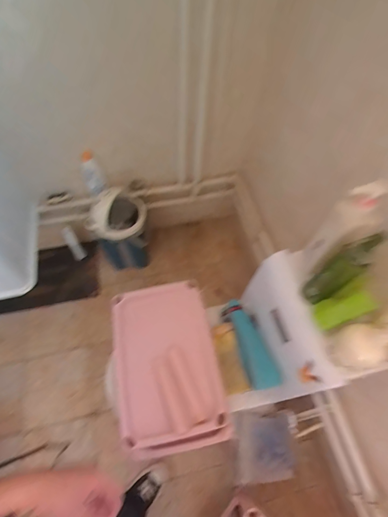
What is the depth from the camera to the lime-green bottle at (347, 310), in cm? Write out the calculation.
Edges: (315, 321), (372, 298)
Physical size across the view ≈ 13.0 cm
Size in pixels = sqrt((372 - 315)^2 + (321 - 298)^2) = 61 px
Focal length ≈ 280 px
Distance = focal length * physical size / size in pixels = 280 * 13.0 / 61 = 59.7 cm
